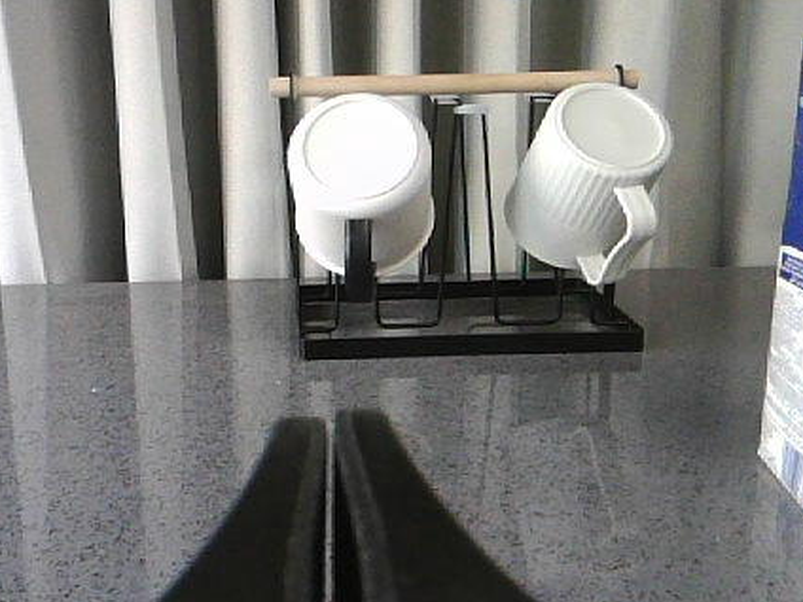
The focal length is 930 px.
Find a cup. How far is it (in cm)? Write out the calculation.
Location: (580, 211)
Opposite edges: (554, 264), (637, 98)
Apparent span = sqrt((637 - 554)^2 + (264 - 98)^2) = 186 px
Real span ≈ 11.6 cm
Depth = focal length * real span / apparent span = 930 * 11.6 / 186 = 58.0 cm
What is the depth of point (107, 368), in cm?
59.5
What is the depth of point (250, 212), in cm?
78.2
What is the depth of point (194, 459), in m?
0.470
